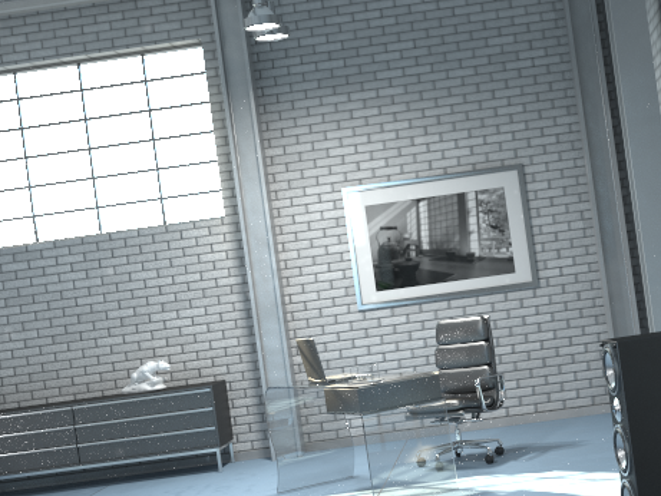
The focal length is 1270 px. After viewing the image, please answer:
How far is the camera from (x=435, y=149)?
10402 mm

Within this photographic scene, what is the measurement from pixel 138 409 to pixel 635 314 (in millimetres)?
3988

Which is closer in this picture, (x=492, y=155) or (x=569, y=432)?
(x=569, y=432)

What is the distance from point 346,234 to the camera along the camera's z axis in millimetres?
10483

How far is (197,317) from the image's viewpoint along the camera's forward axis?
10.6 m

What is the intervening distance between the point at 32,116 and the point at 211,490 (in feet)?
12.6

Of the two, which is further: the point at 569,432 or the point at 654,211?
the point at 569,432

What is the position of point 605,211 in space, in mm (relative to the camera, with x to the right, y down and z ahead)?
(2195, -293, 10000)

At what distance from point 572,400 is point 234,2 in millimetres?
4241

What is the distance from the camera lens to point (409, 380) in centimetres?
753

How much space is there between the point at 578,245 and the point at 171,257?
3354 millimetres

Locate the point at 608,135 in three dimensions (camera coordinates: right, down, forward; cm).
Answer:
(221, -90, 999)

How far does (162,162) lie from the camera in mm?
10895

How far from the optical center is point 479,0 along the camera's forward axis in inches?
408

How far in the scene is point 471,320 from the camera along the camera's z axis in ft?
28.8

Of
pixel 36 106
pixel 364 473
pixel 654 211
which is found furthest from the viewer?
pixel 36 106

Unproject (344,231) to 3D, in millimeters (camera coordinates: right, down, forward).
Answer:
(123, -135, 10482)

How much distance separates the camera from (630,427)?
3357 mm

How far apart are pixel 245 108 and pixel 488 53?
202 cm

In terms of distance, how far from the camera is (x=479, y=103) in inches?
408

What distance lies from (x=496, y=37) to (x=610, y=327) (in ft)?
8.32

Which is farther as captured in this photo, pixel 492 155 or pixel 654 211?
pixel 492 155

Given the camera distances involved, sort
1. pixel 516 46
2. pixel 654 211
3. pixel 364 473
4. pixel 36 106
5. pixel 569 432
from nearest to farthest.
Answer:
pixel 654 211 → pixel 364 473 → pixel 569 432 → pixel 516 46 → pixel 36 106
